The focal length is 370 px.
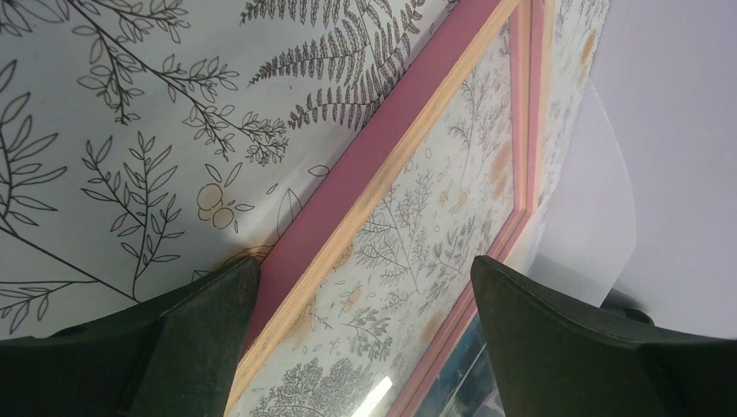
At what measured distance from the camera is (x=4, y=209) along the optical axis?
8.4cm

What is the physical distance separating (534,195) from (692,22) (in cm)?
22.7

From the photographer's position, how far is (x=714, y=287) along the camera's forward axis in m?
0.573

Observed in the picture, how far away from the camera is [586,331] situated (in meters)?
0.073

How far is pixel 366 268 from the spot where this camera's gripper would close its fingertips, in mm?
80

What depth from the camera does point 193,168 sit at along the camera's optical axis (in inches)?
4.51

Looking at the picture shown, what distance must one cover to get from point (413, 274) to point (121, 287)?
0.693 feet

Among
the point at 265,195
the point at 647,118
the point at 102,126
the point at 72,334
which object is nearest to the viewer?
the point at 72,334

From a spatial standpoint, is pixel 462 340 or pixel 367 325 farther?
pixel 462 340

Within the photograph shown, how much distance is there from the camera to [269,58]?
11.9 cm

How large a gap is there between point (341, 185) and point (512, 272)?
76mm

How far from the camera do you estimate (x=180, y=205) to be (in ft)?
0.381

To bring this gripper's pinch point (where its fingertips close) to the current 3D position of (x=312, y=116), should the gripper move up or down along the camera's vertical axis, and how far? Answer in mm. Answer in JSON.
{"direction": "up", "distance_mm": 55}

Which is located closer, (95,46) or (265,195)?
(95,46)

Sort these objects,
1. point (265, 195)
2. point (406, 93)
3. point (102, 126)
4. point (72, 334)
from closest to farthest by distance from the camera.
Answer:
point (72, 334) < point (102, 126) < point (265, 195) < point (406, 93)

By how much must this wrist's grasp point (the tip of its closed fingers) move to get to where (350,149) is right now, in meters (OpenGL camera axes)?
(-0.007, 0.047, -0.017)

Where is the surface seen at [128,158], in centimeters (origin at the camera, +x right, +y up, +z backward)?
(-6.5, 1.4, -9.9)

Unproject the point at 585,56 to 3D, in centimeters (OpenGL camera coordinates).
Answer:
(24.5, 17.8, -42.1)

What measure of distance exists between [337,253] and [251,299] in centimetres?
3.8

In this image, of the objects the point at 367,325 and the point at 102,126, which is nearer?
the point at 102,126

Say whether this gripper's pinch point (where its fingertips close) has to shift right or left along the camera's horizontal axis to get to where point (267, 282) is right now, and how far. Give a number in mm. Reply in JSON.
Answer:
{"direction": "left", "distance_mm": 38}

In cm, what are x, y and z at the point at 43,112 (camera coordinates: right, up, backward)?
(-7.3, 2.2, -8.2)

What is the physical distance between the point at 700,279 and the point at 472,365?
39.3cm

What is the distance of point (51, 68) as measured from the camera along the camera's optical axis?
0.080 m

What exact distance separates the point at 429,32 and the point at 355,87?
0.053 metres

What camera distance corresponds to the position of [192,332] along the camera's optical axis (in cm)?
9.3

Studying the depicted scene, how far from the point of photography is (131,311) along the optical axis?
0.087 meters
